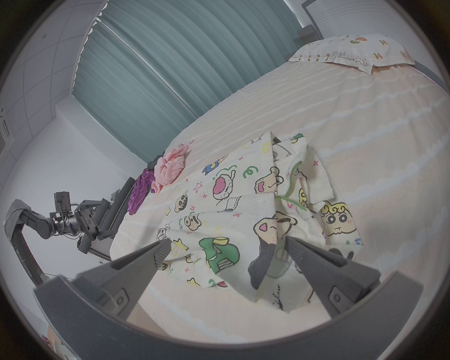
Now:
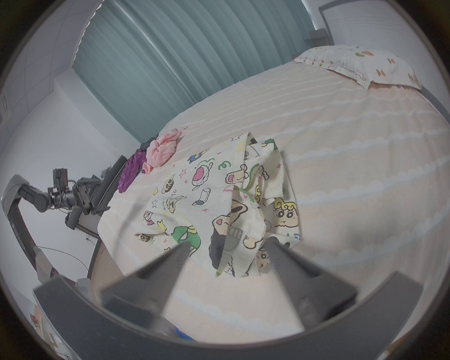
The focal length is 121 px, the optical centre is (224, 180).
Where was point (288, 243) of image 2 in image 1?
[352, 252]
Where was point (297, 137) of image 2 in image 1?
[321, 130]
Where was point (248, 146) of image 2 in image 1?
[274, 146]
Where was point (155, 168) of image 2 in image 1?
[165, 186]
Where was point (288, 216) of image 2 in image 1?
[341, 220]
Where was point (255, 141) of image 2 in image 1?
[278, 140]
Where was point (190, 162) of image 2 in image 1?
[205, 173]
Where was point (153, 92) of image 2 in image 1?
[154, 112]
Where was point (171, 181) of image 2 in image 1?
[184, 197]
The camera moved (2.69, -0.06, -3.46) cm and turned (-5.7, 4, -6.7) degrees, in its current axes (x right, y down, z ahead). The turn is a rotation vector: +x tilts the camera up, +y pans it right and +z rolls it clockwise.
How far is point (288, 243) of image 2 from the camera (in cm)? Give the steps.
In image 1: (352, 252)
Lens distortion: too large to triangulate
Depth ≈ 10.9 cm
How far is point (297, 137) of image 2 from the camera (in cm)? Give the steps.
In image 1: (321, 130)
Lens distortion: too large to triangulate
Depth ≈ 20.3 cm
